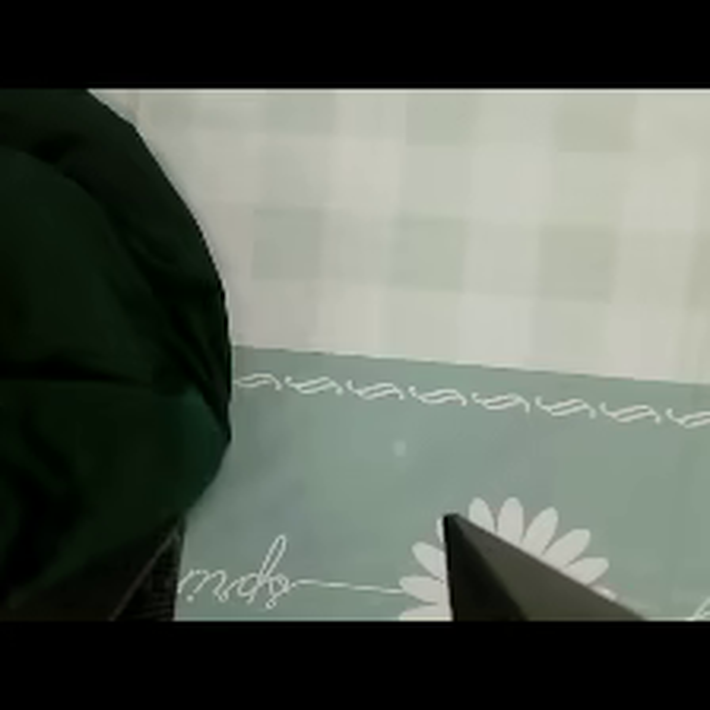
Tell me how far into the scene the spot at (334,502) sits, measured from the camera. A rough figure will do. Answer in a sentence.
The depth is 0.42 m.
Tell me how far into the scene the spot at (372,480) sits, measured from the camera. A rough figure will do. Answer in a sentence.
The depth is 0.42 m.
Tell me how far into the scene the spot at (537,502) sits, measured from the camera. A rough figure will do. Answer in a sentence.
The depth is 0.41 m.
Tell me how far into the scene the spot at (667,492) sits, measured from the camera. A rough figure will do. Answer in a sentence.
The depth is 0.41 m.
Tell me how far into the scene the spot at (378,369) sits, measured from the camera. A rough figure will do. Answer in a sentence.
The depth is 0.41 m.
Tell me how far into the scene the spot at (312,131) sits, measured from the camera. A rough figure will do. Answer in a sentence.
The depth is 0.41 m.
From this vantage point, how far off is the spot at (61,337)? A rough figure will do. Answer in a sentence.
I'd estimate 0.41 m.
